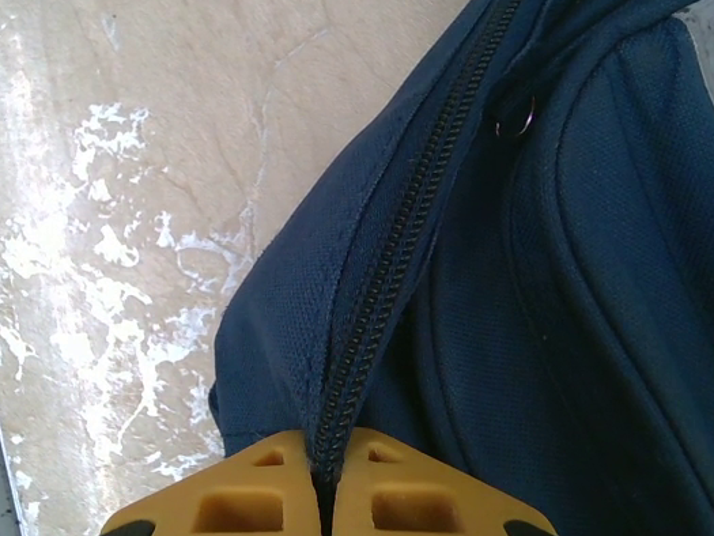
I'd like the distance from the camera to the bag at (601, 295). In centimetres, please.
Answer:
12.6 centimetres
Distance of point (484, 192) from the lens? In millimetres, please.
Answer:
144 millimetres
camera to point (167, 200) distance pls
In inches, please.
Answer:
6.4 inches
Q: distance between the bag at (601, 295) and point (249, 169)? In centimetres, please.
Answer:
10.5 centimetres
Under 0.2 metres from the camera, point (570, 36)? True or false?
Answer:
True
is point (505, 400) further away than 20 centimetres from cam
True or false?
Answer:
False
